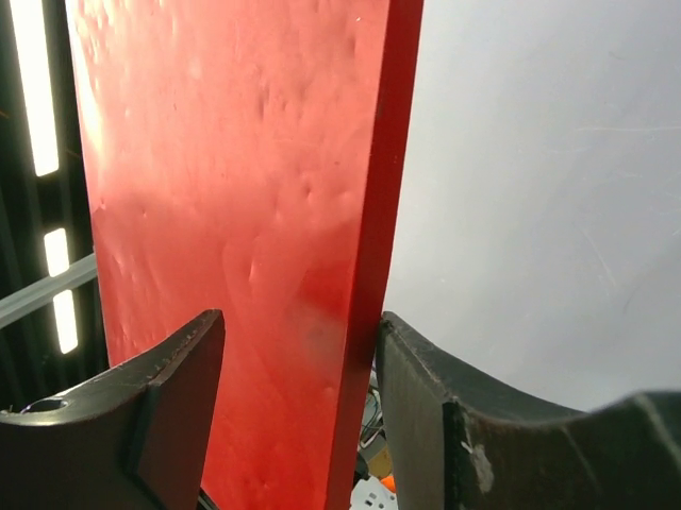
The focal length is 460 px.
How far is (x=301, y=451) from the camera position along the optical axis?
6.38 inches

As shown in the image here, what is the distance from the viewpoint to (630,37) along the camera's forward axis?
0.457m

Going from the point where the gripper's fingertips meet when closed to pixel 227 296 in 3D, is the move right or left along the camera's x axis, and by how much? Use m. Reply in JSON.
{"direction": "left", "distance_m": 0.029}

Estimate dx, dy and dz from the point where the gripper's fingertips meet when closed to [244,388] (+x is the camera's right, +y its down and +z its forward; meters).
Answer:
(-0.023, 0.032, 0.029)

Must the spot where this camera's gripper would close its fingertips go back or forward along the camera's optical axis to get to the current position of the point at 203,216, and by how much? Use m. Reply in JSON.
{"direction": "forward", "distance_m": 0.028}

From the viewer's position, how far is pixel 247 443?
0.614ft

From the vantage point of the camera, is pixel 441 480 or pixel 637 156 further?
pixel 637 156

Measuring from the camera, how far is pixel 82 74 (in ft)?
0.773

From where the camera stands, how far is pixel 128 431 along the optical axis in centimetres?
6.6

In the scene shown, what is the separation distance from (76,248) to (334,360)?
2572mm

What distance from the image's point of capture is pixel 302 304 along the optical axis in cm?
14.4

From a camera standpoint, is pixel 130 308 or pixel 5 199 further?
pixel 5 199

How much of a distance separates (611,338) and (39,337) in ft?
9.950

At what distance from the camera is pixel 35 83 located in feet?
5.043

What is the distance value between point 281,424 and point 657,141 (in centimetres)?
49.7

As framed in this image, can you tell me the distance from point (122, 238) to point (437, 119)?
0.469 metres

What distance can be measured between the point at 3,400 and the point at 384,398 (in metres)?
3.460

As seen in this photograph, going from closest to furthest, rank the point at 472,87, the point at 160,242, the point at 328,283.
the point at 328,283 → the point at 160,242 → the point at 472,87

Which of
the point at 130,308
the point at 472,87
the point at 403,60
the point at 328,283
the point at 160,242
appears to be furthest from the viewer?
the point at 472,87

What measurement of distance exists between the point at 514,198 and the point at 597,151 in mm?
107

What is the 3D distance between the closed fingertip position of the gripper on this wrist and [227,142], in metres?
0.064

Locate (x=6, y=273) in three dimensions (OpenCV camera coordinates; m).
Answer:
(-1.578, 0.088, 2.045)

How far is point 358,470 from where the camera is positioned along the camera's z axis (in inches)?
21.87

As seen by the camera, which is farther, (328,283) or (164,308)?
(164,308)

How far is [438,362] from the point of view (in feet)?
0.320

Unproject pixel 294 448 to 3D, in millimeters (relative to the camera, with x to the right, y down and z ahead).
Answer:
(-17, 70, 165)

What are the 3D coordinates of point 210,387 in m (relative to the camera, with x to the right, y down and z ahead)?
(-0.035, 0.035, 0.120)
